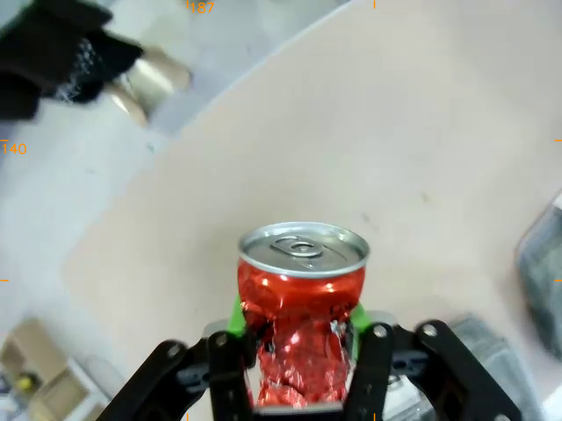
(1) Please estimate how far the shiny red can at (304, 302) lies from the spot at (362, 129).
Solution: 195 millimetres
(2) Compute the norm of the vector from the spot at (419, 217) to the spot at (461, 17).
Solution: 209 millimetres
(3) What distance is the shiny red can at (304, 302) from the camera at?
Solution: 110 millimetres
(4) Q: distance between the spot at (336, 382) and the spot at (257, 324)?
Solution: 37 millimetres
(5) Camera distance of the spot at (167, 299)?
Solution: 297 millimetres
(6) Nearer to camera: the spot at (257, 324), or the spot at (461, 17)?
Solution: the spot at (257, 324)
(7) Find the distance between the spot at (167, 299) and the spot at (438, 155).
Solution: 293 millimetres
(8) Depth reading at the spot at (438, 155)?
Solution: 261 millimetres
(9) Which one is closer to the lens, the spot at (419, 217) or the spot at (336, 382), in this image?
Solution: the spot at (336, 382)
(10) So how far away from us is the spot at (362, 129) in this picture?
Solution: 263 millimetres
